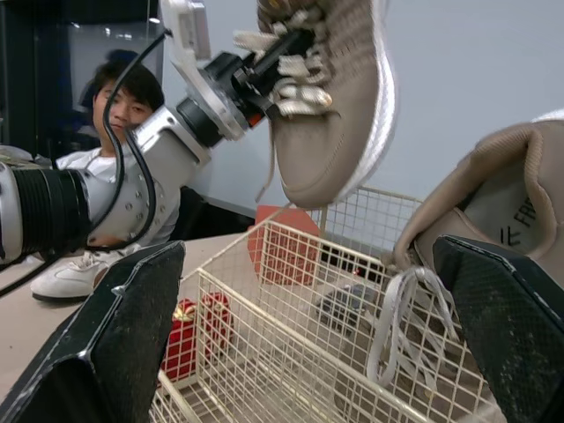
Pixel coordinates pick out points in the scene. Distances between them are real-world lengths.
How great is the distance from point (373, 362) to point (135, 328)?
0.172 meters

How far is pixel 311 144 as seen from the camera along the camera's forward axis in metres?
0.232

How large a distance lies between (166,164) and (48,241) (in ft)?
0.312

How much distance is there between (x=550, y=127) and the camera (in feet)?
0.513

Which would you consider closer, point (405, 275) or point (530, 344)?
point (530, 344)

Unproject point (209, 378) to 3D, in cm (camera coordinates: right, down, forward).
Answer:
(-6.9, 15.8, 33.2)

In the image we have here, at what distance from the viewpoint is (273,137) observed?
272mm

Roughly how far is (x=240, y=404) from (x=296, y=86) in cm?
29.2

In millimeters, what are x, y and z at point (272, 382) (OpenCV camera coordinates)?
(-8, 174, 358)

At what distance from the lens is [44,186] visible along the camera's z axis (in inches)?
8.75

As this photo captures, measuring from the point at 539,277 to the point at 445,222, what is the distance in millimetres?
146

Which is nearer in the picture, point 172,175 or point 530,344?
point 530,344

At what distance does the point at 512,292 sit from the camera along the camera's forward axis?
0.068m

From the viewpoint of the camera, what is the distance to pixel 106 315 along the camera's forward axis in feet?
0.199

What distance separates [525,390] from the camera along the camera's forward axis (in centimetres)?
6.5

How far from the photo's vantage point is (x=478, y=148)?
17.2cm

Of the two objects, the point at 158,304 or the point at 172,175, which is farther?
the point at 172,175

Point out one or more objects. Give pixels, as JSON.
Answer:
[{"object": "person", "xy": [123, 97]}]
